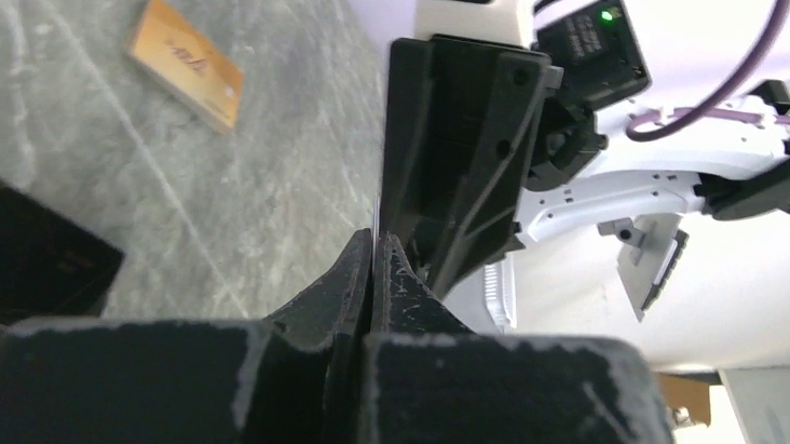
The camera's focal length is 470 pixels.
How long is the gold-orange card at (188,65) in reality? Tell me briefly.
It measures roughly 8.6cm.
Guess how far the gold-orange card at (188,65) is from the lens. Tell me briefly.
Its depth is about 31.3cm.
